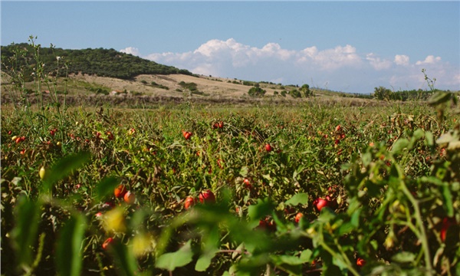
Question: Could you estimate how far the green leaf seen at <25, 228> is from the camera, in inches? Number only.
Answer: 21.3

